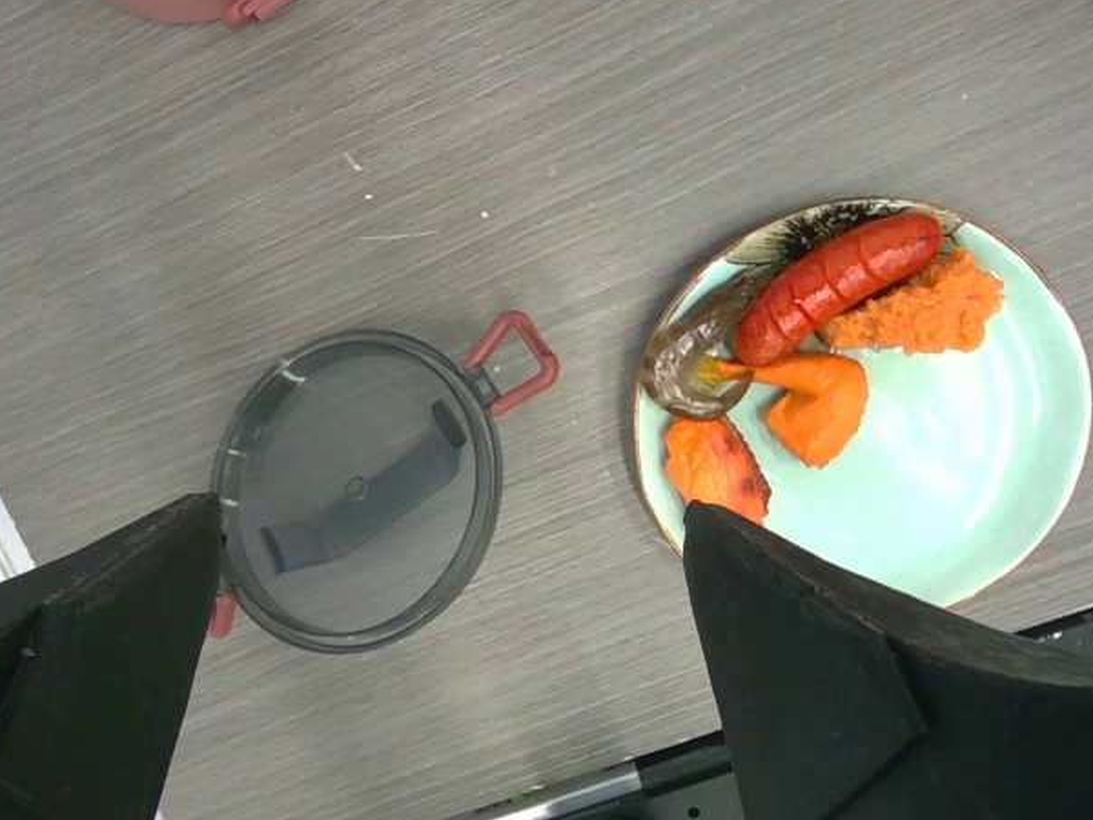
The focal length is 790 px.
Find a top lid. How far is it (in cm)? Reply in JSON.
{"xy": [359, 456], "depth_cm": 39.5}
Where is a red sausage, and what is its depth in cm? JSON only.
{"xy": [869, 257], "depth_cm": 32.2}
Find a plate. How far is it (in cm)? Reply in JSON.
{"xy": [933, 503], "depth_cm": 37.0}
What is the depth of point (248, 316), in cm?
38.9
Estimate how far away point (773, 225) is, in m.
0.34
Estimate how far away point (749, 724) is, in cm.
11.5
